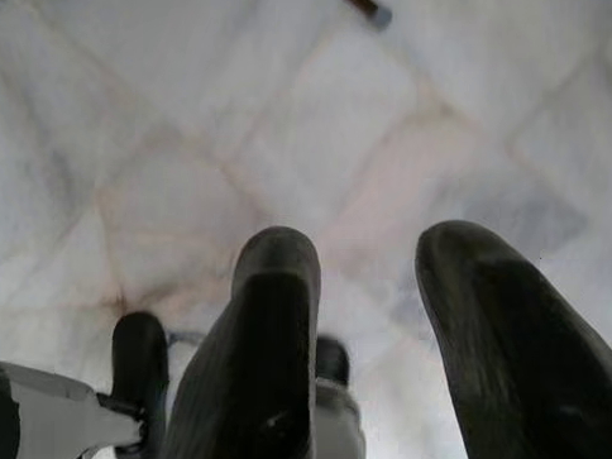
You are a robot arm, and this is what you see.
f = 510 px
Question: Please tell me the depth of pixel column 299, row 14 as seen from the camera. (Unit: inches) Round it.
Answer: Depth: 25 inches.

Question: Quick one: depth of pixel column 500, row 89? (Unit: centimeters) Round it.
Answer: It's 61 centimeters away.

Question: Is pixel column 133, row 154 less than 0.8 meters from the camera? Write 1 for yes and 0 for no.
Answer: 1

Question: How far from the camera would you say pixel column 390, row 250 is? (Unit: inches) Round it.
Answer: It's roughly 24 inches from the lens.

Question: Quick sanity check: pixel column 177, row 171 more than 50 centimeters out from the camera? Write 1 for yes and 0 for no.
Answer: 1

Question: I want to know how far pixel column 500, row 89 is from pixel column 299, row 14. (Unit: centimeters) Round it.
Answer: About 26 centimeters apart.

